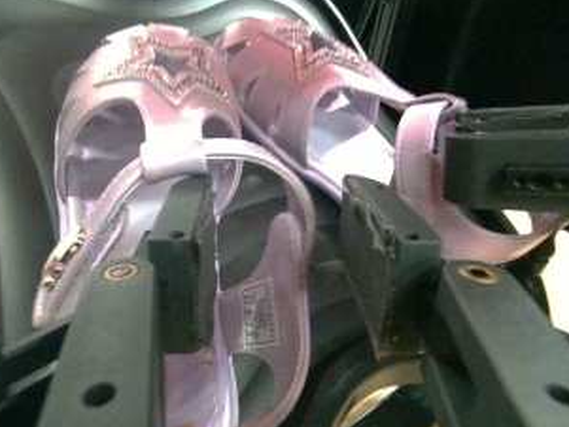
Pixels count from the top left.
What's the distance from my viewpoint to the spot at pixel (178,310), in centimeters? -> The spot at pixel (178,310) sits about 7.7 cm away.
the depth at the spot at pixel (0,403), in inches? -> 2.2 in or so.
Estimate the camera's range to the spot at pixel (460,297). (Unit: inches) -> Its depth is about 2.7 in.
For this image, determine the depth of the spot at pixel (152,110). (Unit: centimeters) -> 11.4 cm.
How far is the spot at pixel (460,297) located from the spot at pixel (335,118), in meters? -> I'd say 0.175 m.
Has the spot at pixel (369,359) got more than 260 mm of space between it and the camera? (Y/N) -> N
